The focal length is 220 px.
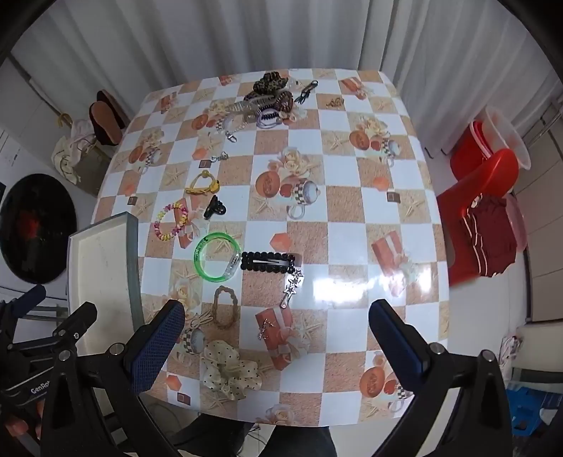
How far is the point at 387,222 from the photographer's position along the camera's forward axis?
32.7 cm

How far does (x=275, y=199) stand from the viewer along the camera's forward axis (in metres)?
0.354

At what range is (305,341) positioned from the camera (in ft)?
0.917

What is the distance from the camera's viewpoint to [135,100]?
660 mm

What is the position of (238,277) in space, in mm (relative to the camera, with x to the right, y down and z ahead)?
(-64, 73, 316)

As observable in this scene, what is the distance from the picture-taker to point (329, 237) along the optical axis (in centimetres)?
32.7

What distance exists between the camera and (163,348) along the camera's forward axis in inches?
3.00

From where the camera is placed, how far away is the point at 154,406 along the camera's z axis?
2.190ft

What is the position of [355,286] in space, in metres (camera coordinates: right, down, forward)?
(0.109, 0.083, 0.300)

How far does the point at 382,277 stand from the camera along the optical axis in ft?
0.986

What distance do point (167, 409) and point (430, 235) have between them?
4.025 ft

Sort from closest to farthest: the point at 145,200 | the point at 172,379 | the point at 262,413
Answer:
the point at 262,413
the point at 172,379
the point at 145,200

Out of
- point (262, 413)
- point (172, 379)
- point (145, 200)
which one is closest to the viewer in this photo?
point (262, 413)

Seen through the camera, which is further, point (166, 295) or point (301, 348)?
point (166, 295)

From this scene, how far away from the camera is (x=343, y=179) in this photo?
0.357 metres

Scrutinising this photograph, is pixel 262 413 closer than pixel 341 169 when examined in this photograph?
Yes

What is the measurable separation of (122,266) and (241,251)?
0.782ft

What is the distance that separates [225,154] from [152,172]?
0.168 metres

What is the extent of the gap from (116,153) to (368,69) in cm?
85.4

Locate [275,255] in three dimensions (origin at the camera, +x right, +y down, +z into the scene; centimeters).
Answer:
(-0.9, 3.9, 32.3)

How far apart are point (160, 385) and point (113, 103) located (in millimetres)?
1047

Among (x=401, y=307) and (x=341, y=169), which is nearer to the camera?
(x=401, y=307)

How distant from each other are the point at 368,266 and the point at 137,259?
394 millimetres
